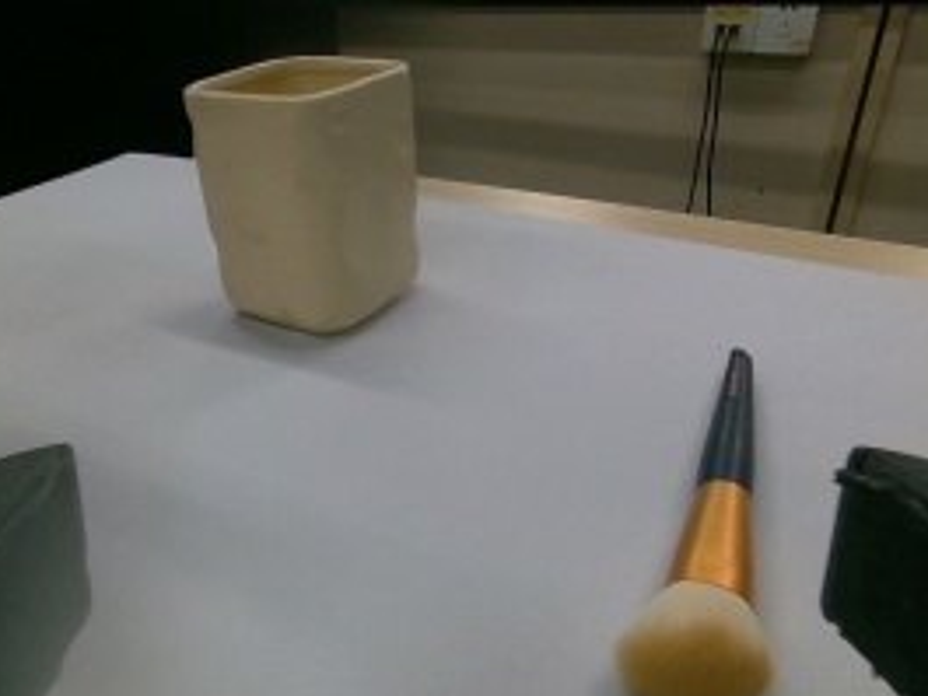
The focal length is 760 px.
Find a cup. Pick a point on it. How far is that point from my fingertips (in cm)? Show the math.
Where the fingertips would meet: at (444, 463), depth ~ 11.2 cm
Cup: at (309, 187), depth ~ 31.4 cm
Forward = object depth - fingertip depth = 31.4 - 11.2 = 20.2 cm
Right of the fingertips ~ -4.0 cm
Down from the fingertips ~ -10.2 cm
Total distance = sqrt(forward**2 + right**2 + down**2) = sqrt(20.2**2 + (-4.0)**2 + (-10.2)**2) = 23.0 cm
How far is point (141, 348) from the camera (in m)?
0.365
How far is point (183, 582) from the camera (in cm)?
23.3
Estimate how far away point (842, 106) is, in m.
1.229
